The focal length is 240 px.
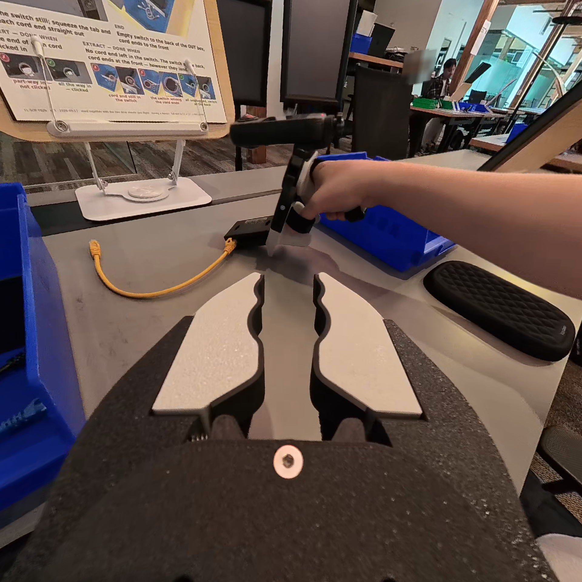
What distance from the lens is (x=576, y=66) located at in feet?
14.406

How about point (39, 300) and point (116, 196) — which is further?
point (116, 196)

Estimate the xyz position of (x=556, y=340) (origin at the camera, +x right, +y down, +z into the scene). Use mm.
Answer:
(327, 61, 301)

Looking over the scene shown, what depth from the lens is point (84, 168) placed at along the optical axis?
2.425 meters

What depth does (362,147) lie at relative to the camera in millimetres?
1191

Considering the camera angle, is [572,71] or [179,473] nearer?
[179,473]

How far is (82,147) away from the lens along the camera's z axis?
9.512 feet

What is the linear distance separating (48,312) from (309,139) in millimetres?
289

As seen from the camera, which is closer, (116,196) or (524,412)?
(524,412)

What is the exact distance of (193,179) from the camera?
1.975 ft

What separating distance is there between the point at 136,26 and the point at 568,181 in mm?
543

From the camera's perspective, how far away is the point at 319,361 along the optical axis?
77mm

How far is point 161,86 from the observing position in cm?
37.5

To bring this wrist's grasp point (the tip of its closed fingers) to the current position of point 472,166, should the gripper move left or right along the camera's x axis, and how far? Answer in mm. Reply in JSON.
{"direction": "right", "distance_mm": 921}

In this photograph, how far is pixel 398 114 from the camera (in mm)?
1289

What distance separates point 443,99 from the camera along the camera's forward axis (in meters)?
3.868

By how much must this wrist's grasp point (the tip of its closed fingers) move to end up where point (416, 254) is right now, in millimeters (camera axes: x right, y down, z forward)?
(189, -47, 220)

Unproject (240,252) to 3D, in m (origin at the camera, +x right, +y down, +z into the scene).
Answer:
(-0.082, -0.063, 0.397)

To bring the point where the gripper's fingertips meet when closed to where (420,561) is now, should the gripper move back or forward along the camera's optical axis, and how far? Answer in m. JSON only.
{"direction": "back", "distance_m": 0.106}

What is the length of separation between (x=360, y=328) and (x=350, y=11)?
117.0 centimetres

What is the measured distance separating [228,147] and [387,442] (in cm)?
415.4

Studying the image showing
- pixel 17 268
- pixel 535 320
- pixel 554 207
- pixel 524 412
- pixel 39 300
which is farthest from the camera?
pixel 535 320

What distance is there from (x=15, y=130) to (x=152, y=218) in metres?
0.180

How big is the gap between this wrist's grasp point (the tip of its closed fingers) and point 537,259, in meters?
0.232

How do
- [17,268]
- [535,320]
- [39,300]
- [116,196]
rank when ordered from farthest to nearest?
1. [116,196]
2. [535,320]
3. [17,268]
4. [39,300]

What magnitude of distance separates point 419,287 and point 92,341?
0.429 m

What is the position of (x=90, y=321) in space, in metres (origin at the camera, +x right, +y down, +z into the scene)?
(-0.218, 0.033, 0.266)
